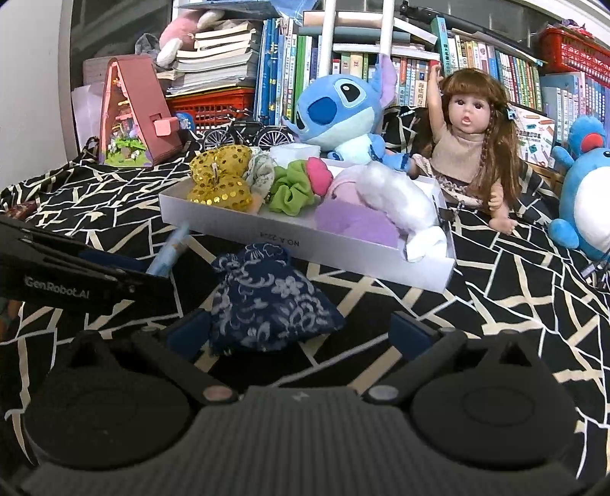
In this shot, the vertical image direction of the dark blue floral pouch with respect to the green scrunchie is down.
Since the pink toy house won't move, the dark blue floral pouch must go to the left in the image to meet it.
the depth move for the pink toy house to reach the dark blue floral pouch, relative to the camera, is closer
